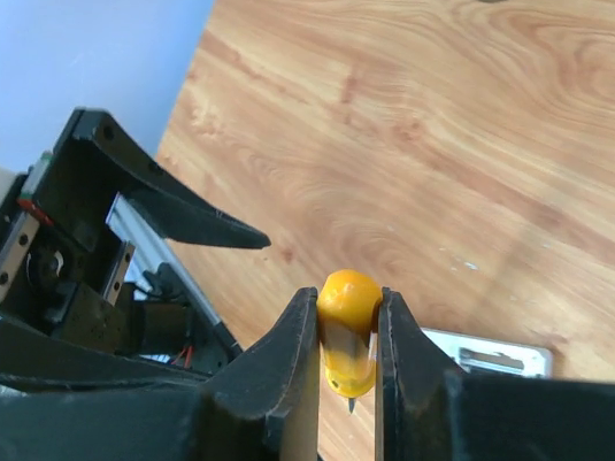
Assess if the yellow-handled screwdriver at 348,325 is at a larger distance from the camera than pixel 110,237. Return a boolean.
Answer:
False
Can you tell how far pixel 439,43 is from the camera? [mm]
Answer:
It's roughly 390 mm from the lens.
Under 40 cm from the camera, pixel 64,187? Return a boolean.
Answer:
True
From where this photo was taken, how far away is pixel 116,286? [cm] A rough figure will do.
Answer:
Roughly 31 cm from the viewpoint.
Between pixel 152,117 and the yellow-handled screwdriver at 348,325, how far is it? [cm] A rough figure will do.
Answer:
Looks like 71 cm.
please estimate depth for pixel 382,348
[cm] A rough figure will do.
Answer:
That's 10 cm.
